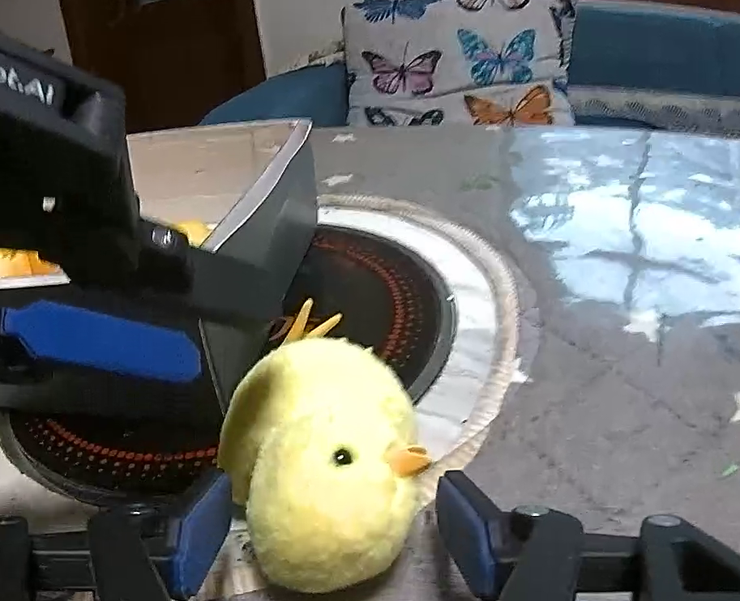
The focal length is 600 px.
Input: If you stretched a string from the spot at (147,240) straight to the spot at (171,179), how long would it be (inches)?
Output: approximately 10.8 inches
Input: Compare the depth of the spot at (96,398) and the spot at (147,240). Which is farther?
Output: the spot at (96,398)
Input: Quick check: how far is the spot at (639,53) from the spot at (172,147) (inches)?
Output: approximately 64.0 inches
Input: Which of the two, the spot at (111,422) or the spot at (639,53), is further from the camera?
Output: the spot at (639,53)
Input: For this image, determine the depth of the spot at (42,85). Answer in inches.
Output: approximately 3.3 inches
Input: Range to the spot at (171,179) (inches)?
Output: approximately 14.6 inches
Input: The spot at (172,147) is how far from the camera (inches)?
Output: approximately 14.2 inches
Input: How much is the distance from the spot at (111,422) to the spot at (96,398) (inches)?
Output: approximately 0.5 inches
